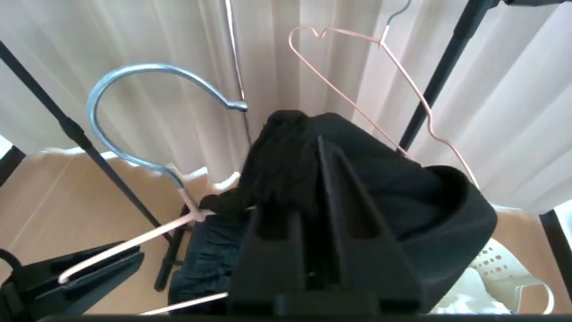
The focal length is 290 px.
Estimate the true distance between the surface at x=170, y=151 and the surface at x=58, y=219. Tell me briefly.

0.68 m

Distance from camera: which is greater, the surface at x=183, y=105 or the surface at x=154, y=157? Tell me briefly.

The surface at x=154, y=157 is further.

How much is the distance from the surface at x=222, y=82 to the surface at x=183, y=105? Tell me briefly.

The distance is about 0.22 m.

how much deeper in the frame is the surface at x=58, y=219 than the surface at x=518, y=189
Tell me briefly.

by 0.21 m

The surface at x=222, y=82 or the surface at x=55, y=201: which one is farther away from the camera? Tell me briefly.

The surface at x=55, y=201, by depth.

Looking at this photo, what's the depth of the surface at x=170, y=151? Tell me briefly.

That's 1.44 m.

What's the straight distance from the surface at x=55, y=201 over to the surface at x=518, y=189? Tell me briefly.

Roughly 2.29 m in a straight line.

